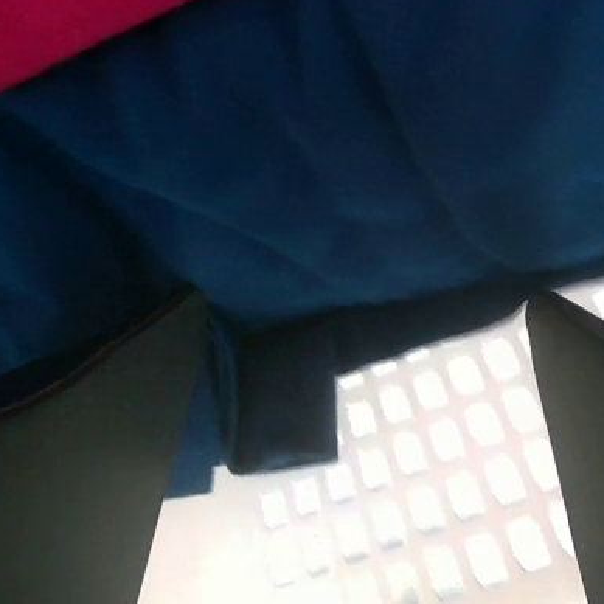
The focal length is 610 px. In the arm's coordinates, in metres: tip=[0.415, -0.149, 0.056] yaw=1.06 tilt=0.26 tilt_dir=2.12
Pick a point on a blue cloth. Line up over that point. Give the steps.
Blue cloth: pixel (555, 64)
Going straight down, the gripper lands at: (359, 310)
Error right in the picture ≈ 0.028 m
Error up in the picture ≈ 0.071 m
Picture right, in the arm's axes = (cos(yaw), sin(yaw)) = (cos(1.06), sin(1.06)) = (0.489, 0.872)
Picture up, in the arm's axes = (-sin(yaw), cos(yaw)) = (-0.872, 0.489)
Move = error right × picture right + error up × picture up = 0.028 × (0.489, 0.872) + 0.071 × (-0.872, 0.489) = (-0.048, 0.059) m
Goal = tip + move = (0.415, -0.149) + (-0.048, 0.059) = (0.367, -0.090) m
Length of the move = √((-0.048)² + 0.059²) = 0.076 m
Lined up before moving (within 0.02 m)? 0.076 ≥ 0.02, so no
